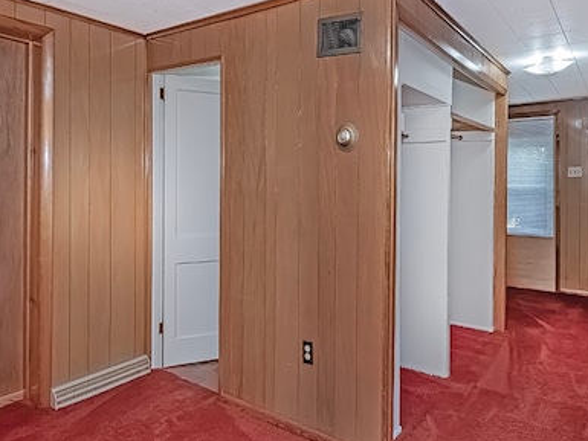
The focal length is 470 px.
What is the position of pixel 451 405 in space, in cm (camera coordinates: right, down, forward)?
(97, 111, 287)

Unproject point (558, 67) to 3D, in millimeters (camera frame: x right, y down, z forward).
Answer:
(2208, -1273, 3595)

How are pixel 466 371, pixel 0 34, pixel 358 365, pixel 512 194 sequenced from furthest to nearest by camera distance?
pixel 512 194
pixel 466 371
pixel 0 34
pixel 358 365

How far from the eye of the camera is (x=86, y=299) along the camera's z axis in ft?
10.5

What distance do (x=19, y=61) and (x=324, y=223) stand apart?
205 cm

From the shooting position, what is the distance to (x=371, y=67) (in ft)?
7.16

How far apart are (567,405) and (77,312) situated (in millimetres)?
3046

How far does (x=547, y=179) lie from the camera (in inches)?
214

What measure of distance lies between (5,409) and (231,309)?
1.38m

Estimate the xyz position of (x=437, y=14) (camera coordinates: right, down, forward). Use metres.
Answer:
(0.83, -1.20, 2.55)

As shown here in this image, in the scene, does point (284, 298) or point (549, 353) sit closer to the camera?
point (284, 298)

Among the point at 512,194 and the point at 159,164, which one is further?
the point at 512,194

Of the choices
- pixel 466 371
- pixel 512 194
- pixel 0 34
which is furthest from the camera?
pixel 512 194

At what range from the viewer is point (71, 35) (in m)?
2.97

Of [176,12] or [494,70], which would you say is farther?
[494,70]

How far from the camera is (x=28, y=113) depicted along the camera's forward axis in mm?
2962

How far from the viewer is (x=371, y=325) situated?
2.27 meters

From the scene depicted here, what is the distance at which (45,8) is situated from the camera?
2.82 metres

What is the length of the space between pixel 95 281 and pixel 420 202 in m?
2.21

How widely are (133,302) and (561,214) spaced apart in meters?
4.77

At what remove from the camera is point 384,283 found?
2217 mm

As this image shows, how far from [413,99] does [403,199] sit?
0.72m

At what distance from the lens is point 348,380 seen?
2.38m
